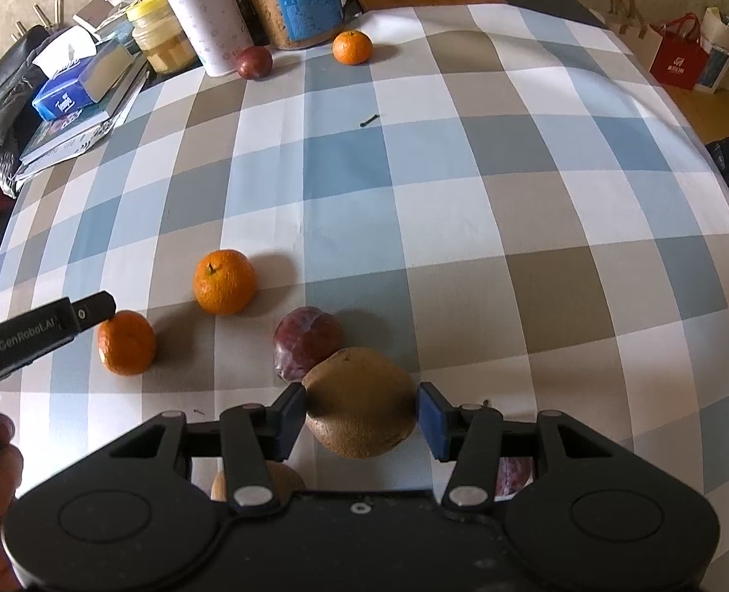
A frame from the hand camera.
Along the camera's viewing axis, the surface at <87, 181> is 12.5 inches out.
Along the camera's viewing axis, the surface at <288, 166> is 10.5 inches out.
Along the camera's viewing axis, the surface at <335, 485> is 7.2 inches out.
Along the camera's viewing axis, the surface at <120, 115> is 13.9 inches out.
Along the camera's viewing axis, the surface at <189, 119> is 12.4 inches out.
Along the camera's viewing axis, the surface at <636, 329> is 7.4 inches out.
